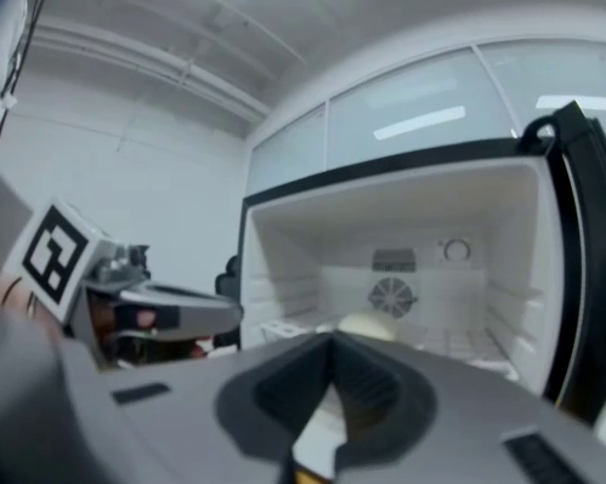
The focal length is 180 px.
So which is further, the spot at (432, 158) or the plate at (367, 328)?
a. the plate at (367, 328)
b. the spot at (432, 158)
a
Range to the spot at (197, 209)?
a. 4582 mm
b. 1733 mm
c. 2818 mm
b
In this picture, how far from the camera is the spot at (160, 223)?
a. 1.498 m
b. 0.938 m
a
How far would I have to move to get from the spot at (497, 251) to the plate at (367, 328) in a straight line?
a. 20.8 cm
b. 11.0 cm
a
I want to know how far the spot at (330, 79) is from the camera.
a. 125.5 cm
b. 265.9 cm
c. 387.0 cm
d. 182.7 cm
a
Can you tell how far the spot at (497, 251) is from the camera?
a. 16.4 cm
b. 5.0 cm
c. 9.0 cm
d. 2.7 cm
a
